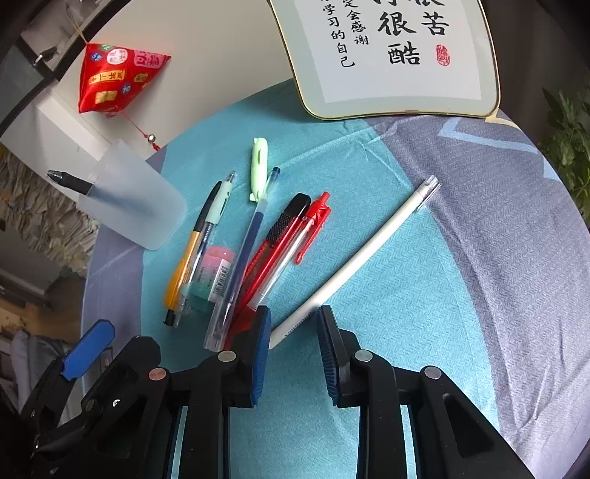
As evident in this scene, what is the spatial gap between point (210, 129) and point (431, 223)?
286mm

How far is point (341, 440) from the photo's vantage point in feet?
0.289

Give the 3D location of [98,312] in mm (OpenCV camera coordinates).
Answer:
(-252, 89, 208)

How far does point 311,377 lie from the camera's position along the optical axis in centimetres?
11.2

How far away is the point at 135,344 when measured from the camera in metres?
0.081

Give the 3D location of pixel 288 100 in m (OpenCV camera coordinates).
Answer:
(-0.007, -0.165, 0.241)

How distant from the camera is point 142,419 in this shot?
0.133 feet

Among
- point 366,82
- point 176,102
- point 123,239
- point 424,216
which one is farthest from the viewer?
point 176,102

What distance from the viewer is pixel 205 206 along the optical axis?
18.8 cm

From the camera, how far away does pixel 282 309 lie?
0.446ft

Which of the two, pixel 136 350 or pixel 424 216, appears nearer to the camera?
pixel 136 350

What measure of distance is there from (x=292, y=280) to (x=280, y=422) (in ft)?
0.292

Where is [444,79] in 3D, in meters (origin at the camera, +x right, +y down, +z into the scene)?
(0.128, -0.140, 0.134)

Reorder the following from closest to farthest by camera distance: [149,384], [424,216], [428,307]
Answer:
[149,384] → [428,307] → [424,216]

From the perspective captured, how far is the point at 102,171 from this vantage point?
124 mm

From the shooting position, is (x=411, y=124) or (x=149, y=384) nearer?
(x=149, y=384)

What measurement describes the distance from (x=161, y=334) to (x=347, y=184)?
0.619 ft

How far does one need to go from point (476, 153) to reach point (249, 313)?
205 millimetres

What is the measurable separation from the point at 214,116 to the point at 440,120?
292mm

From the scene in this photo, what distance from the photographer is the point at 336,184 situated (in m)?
0.162

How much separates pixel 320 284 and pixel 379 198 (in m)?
0.068

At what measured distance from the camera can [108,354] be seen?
17.3 centimetres

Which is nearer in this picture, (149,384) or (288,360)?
(149,384)
